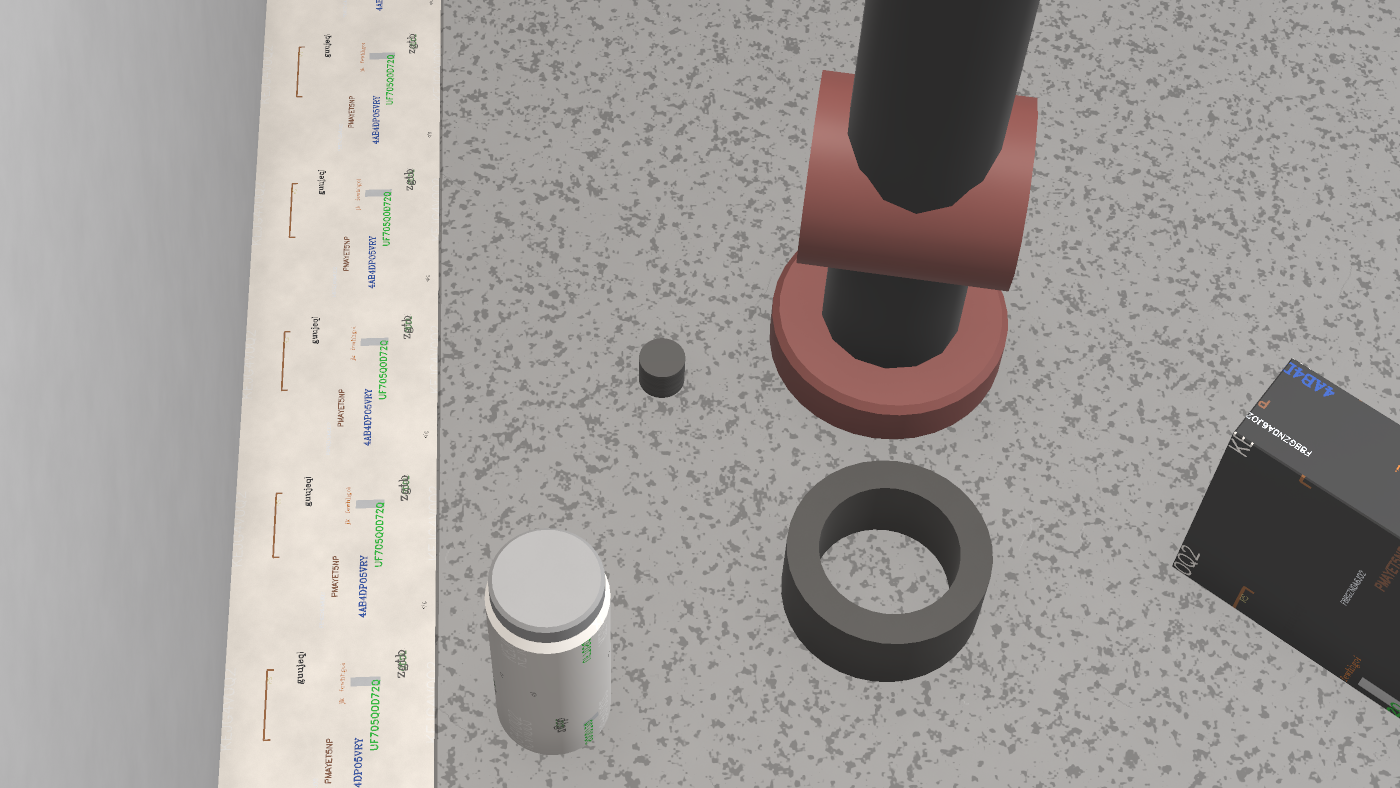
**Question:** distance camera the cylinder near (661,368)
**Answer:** 128 cm from the camera.

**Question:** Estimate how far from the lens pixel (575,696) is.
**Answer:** Around 112 cm.

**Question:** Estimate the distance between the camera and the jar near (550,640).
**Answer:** 106 cm or so.

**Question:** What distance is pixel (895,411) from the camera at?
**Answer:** 126 cm, roughly.

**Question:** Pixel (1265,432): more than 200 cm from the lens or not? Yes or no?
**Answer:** no

